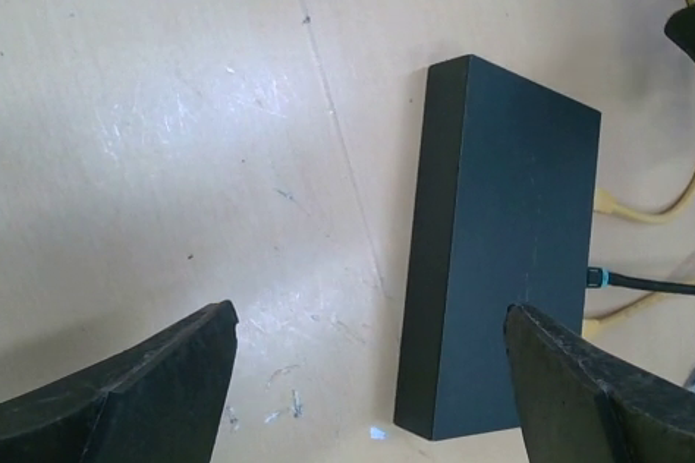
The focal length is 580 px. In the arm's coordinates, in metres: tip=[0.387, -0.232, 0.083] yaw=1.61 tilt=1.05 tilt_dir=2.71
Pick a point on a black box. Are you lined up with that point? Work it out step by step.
Black box: pixel (508, 169)
Where the gripper would land if it went straight down: (257, 297)
Error right in the image ≈ 0.104 m
Error up in the image ≈ 0.051 m
Image right, in the arm's axes = (cos(yaw), sin(yaw)) = (cos(1.61), sin(1.61)) = (-0.039, 0.999)
Image up, in the arm's axes = (-sin(yaw), cos(yaw)) = (-0.999, -0.039)
Move = error right × image right + error up × image up = 0.104 × (-0.039, 0.999) + 0.051 × (-0.999, -0.039) = (-0.055, 0.102) m
Target = tip + move = (0.387, -0.232) + (-0.055, 0.102) = (0.332, -0.130) m
Distance to move = √((-0.055)² + 0.102²) = 0.116 m
Lined up (within 0.02 m)? 0.116 ≥ 0.02, so no
